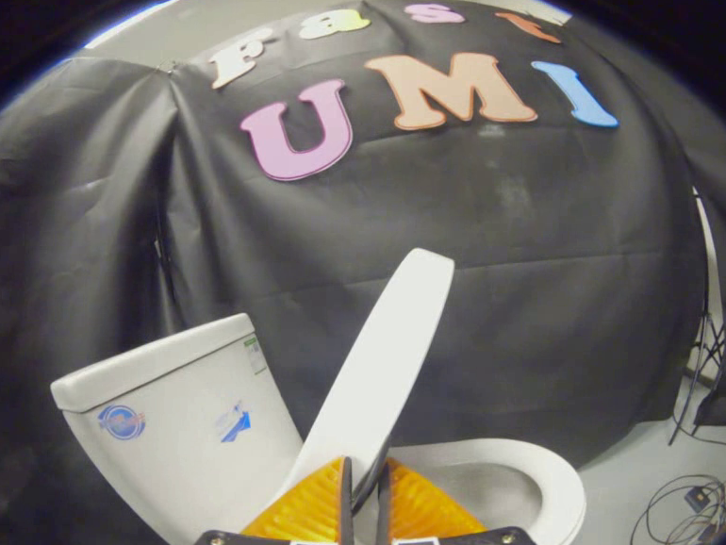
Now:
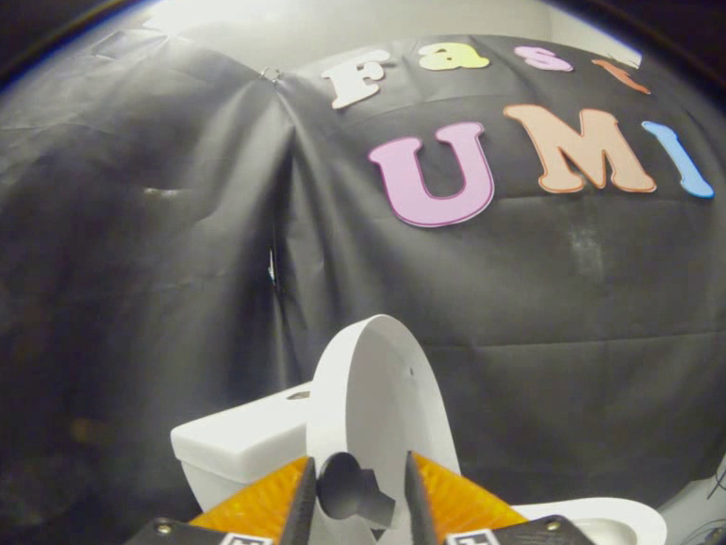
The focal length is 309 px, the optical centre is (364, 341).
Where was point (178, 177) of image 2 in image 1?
[68, 179]
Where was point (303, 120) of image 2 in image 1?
[189, 103]
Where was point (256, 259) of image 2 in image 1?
[140, 236]
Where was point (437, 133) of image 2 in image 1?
[301, 94]
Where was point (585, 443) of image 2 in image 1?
[483, 376]
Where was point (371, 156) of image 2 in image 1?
[243, 125]
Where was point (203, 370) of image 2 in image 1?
[97, 342]
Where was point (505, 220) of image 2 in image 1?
[367, 162]
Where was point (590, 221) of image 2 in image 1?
[456, 152]
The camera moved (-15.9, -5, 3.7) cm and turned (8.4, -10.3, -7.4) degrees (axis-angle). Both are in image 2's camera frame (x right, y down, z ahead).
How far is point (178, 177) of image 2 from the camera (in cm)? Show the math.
In image 1: (68, 179)
Lens distortion: too large to triangulate
Depth by eye ≈ 52.4 cm
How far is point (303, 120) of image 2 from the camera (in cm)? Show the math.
In image 1: (189, 103)
Lens distortion: too large to triangulate
Depth by eye ≈ 79.9 cm
